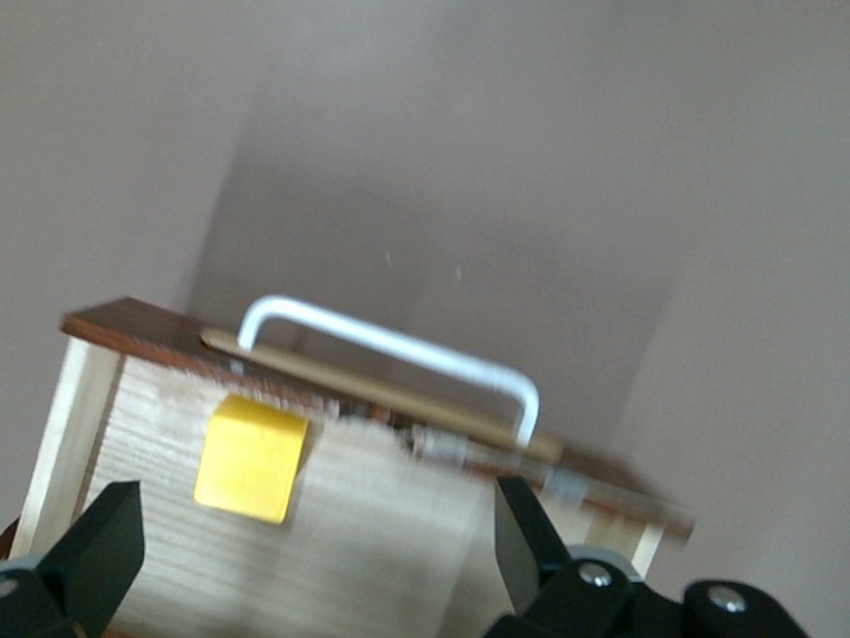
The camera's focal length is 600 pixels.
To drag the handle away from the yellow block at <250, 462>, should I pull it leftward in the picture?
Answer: no
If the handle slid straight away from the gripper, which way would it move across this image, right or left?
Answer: right
